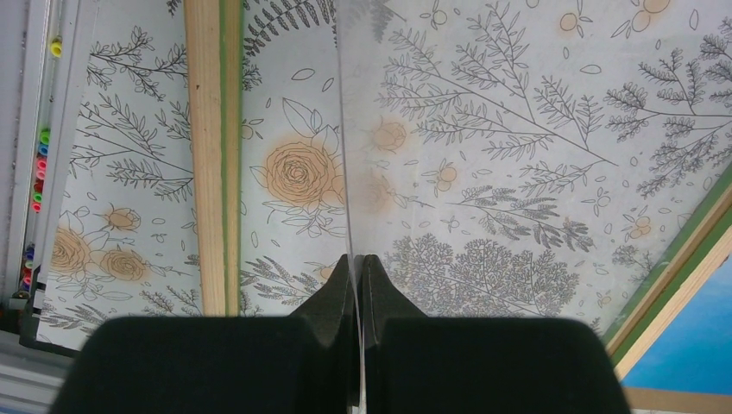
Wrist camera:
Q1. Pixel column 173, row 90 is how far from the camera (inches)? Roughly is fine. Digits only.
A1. 8

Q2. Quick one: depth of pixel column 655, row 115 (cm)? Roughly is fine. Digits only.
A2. 21

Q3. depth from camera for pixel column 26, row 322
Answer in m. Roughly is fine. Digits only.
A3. 0.28

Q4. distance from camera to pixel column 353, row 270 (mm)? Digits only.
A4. 119

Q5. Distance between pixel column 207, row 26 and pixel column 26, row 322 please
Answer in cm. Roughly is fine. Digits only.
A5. 28

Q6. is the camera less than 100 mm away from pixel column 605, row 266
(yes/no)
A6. No.

